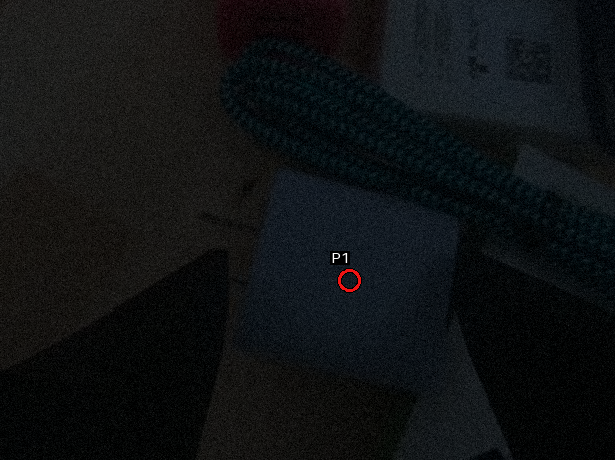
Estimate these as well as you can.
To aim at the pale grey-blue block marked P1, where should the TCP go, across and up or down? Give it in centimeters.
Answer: right by 0.2 centimeters; down by 0.4 centimeters
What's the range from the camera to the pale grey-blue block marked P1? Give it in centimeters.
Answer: 11.2 centimeters
